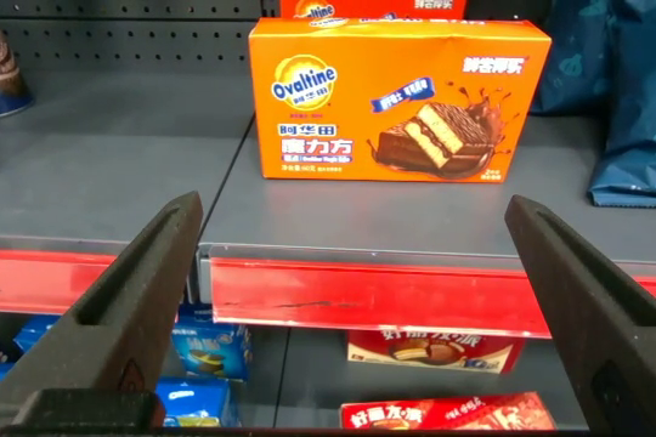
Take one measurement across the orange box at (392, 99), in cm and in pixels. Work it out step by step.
Actual size ≈ 18.3 cm
Edges: (254, 96), (530, 102)
Size in pixels = √((530 − 254)² + (102 − 96)²) = 276 px
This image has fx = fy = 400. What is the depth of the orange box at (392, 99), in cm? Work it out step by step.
Depth = focal length × actual size ÷ size in pixels = 400 × 18.3 ÷ 276 = 26.5 cm
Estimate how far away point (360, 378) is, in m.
0.631
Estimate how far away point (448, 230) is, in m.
0.260
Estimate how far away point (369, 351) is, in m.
0.642
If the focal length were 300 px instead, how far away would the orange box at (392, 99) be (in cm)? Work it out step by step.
Depth = focal length × actual size ÷ size in pixels = 300 × 18.3 ÷ 276 = 19.9 cm
